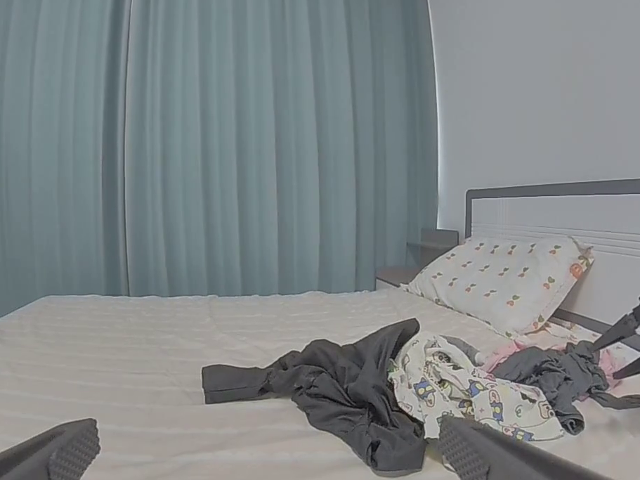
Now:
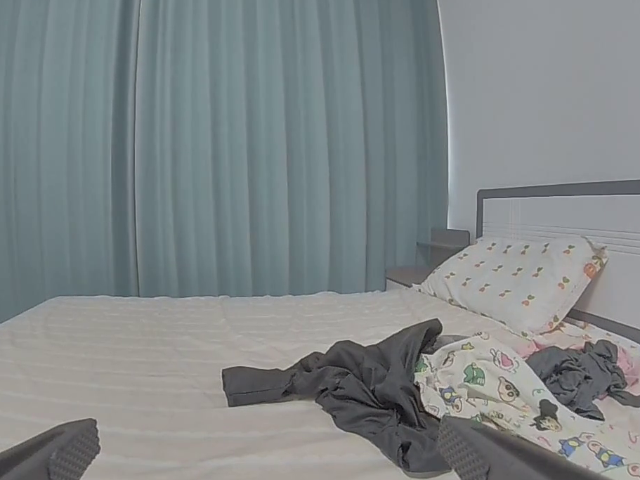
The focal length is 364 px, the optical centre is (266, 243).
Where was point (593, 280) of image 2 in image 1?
[579, 280]
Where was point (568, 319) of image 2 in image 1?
[554, 319]
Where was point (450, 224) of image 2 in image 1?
[440, 224]
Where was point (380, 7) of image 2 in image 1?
[370, 8]
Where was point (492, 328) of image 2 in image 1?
[475, 328]
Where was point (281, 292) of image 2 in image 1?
[269, 291]
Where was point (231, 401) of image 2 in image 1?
[208, 398]
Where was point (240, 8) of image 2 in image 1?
[230, 10]
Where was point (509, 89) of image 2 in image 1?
[498, 89]
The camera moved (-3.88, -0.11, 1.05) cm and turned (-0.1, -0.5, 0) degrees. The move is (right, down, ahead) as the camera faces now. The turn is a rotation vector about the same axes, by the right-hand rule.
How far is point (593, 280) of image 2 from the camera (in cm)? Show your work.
Match in image 1: (579, 280)
Lens distortion: too large to triangulate
Estimated depth: about 92.7 cm
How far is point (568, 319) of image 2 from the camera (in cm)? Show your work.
Match in image 1: (554, 319)
Lens distortion: too large to triangulate
Estimated depth: about 98.1 cm
